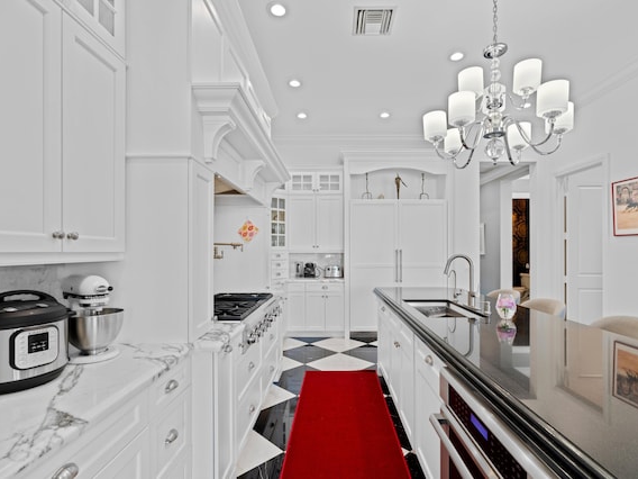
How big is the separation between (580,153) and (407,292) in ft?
9.98

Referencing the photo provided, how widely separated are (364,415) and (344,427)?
0.24 m

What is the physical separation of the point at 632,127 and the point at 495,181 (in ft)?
11.4

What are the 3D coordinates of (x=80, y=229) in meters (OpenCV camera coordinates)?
(-0.89, -0.04, 1.37)

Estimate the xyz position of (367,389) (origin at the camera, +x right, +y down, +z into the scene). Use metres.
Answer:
(0.43, 1.32, 3.16)

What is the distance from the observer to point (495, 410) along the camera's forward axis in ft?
2.99

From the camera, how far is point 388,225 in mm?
5225

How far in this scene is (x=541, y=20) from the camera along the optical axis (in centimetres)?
282

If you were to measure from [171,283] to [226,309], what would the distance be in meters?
0.72

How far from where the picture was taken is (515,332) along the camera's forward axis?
62.0 inches

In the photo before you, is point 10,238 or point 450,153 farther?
point 450,153

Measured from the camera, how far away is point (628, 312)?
353 centimetres

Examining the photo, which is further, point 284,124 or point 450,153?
point 284,124

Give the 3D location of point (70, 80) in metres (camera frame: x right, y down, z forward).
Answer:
(-0.88, -0.56, 1.31)

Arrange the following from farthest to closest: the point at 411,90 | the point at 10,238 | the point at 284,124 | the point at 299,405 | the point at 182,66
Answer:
the point at 284,124 > the point at 411,90 > the point at 299,405 > the point at 182,66 > the point at 10,238

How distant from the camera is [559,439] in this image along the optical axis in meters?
0.66

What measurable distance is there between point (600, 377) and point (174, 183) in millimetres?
1704

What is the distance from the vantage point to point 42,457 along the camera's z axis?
0.80m

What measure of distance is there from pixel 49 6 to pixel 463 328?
78.4 inches

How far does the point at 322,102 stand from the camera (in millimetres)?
4348

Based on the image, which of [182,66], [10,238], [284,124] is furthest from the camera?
[284,124]

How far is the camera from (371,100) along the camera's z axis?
4252 mm

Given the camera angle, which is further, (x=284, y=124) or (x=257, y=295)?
(x=284, y=124)
